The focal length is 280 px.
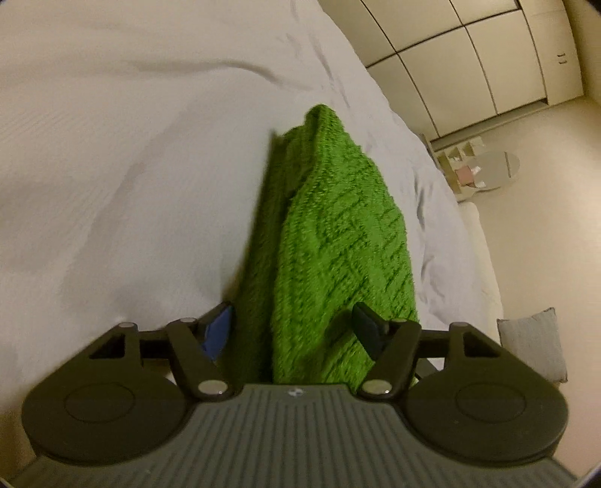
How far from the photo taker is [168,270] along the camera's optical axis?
10.3 cm

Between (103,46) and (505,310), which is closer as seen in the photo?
(103,46)

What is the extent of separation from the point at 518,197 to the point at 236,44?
6.425 feet

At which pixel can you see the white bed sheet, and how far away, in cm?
(131, 169), 9.9 cm

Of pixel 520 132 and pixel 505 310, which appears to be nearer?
pixel 505 310

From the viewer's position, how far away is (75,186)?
0.076 m

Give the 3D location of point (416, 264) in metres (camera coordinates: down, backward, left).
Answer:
(0.047, -0.584, -0.259)

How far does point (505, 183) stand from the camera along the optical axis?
153.5 centimetres

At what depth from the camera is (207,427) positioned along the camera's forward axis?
4.6 centimetres

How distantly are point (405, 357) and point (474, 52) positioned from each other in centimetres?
226.2

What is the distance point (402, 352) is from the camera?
0.077 metres

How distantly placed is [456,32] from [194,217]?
2.182m

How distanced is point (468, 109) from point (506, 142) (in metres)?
0.398

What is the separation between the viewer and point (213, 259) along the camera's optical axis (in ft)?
0.406

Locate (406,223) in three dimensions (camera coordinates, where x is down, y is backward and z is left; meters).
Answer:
(-0.043, -0.600, -0.242)

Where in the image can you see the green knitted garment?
(330, 232)

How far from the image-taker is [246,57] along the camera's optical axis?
0.680ft

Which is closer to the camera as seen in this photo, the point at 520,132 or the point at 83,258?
the point at 83,258

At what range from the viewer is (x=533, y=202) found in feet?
4.386
